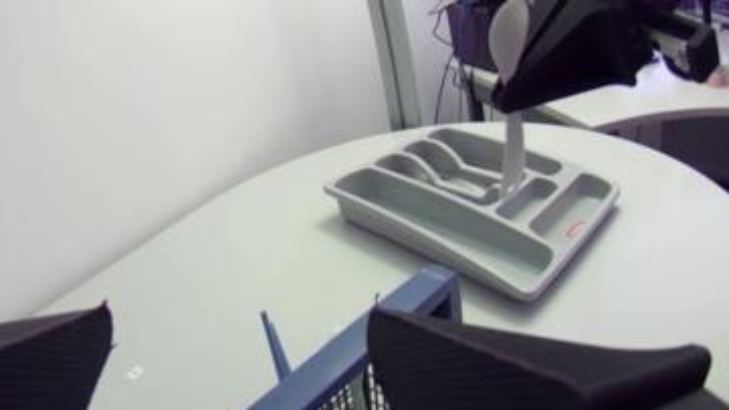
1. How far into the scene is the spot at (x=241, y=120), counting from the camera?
91.3 centimeters
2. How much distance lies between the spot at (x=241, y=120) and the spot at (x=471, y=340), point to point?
90.7 centimeters
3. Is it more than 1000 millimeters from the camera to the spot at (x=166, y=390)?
no
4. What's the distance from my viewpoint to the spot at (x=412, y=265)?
57.1 centimeters
